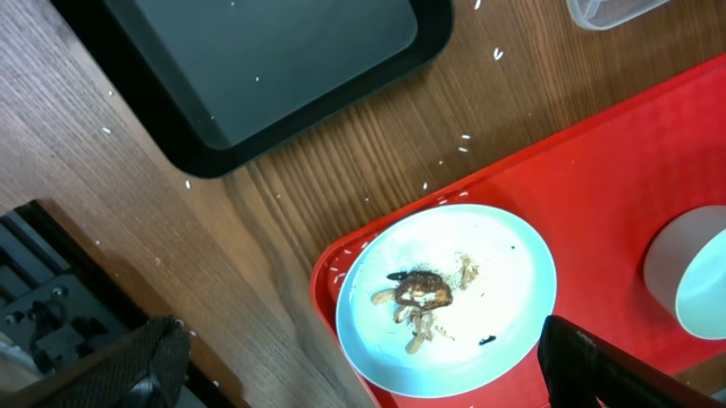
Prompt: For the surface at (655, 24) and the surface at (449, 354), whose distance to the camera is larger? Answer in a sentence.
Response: Seen from the camera, of the surface at (655, 24) and the surface at (449, 354) the further one is the surface at (449, 354).

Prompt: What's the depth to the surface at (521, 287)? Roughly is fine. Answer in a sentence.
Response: The camera is separated from the surface at (521, 287) by 31 cm.

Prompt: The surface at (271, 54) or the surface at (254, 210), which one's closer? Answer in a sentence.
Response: Out of the surface at (254, 210) and the surface at (271, 54), closest to the camera is the surface at (271, 54).

